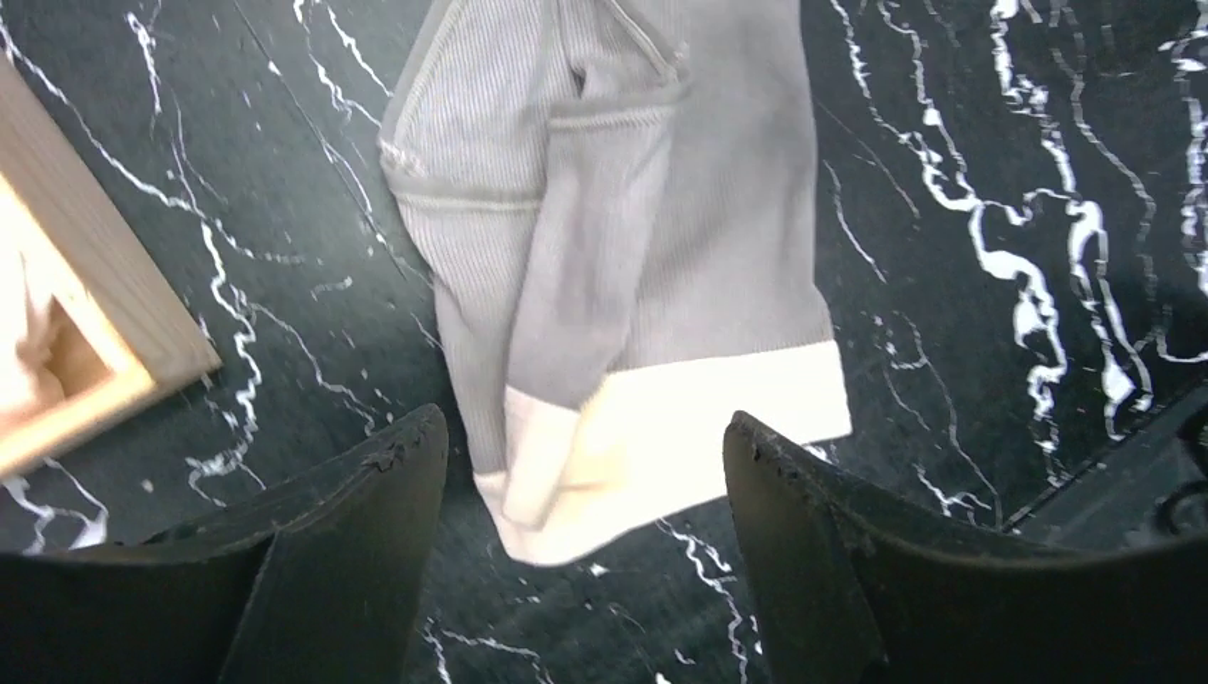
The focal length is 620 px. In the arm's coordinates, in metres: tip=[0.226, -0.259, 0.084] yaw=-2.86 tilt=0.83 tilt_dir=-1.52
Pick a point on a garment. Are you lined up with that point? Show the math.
Garment: at (601, 150)
Going straight down, the gripper lands at: (546, 390)
Offset right in the picture ≈ 0.022 m
Offset up in the picture ≈ 0.080 m
Picture right, in the arm's axes = (cos(yaw), sin(yaw)) = (cos(-2.86), sin(-2.86)) = (-0.961, -0.278)
Picture up, in the arm's axes = (-sin(yaw), cos(yaw)) = (0.278, -0.961)
Move = offset right × picture right + offset up × picture up = 0.022 × (-0.961, -0.278) + 0.080 × (0.278, -0.961) = (0.001, -0.083) m
Goal = tip + move = (0.226, -0.259) + (0.001, -0.083) = (0.227, -0.342) m
Distance to move = √(0.001² + (-0.083)²) = 0.083 m
Lined up (within 0.02 m)? 0.083 ≥ 0.02, so no
